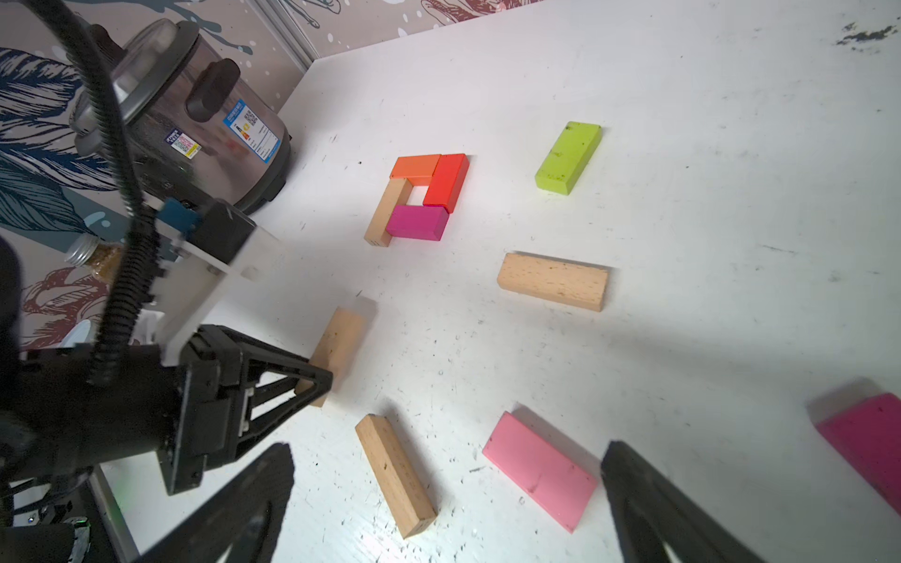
Q: need distance the orange block at (414, 169) to the red block at (442, 194)
A) 6 cm
B) 10 cm
A: A
Q: Now determine: the red block at (442, 194) or the pink block at (552, 479), which is farther from the camera?
A) the red block
B) the pink block
A: A
Q: What width must the gripper clear to close on the pink block at (552, 479)? No need to be exact.
A: 3 cm
Q: distance from camera to the orange block at (414, 169)?
A) 35 cm
B) 67 cm
A: A
